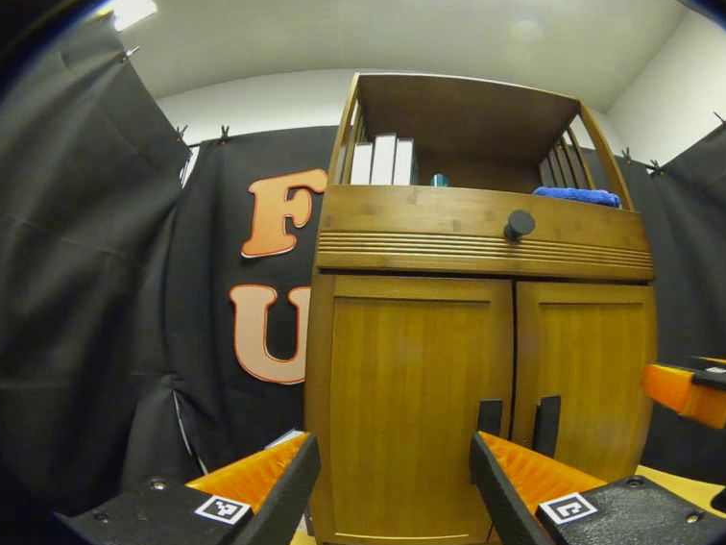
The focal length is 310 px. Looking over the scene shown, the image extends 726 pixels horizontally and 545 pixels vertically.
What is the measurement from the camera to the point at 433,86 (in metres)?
0.607

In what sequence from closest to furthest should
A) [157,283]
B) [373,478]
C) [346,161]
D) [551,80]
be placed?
[373,478] < [346,161] < [157,283] < [551,80]

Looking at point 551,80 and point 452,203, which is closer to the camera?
point 452,203

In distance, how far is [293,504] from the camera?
9.1cm

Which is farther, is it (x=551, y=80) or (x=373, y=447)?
(x=551, y=80)

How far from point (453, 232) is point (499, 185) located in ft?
1.764

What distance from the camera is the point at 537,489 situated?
2.82 inches

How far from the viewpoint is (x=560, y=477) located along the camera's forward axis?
0.245 feet

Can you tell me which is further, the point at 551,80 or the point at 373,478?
the point at 551,80

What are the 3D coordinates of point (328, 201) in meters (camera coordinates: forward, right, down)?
(0.448, -0.052, -0.121)

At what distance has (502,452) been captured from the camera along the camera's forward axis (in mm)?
112

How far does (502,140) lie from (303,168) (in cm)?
60.9

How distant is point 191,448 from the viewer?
70.1 centimetres

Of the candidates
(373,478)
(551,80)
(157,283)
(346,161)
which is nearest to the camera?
(373,478)

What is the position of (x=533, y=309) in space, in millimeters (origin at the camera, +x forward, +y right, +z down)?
(374, 234, 57)

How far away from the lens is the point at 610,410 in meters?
0.312

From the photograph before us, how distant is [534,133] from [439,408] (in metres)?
0.818

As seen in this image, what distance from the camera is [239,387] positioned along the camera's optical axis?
797 millimetres

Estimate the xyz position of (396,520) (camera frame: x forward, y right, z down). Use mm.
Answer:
(316, 35, 421)

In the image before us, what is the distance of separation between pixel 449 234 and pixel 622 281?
0.998 ft

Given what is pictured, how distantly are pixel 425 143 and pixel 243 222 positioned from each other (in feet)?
1.985

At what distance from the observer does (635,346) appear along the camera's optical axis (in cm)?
33.1

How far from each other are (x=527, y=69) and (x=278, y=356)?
8.058 ft
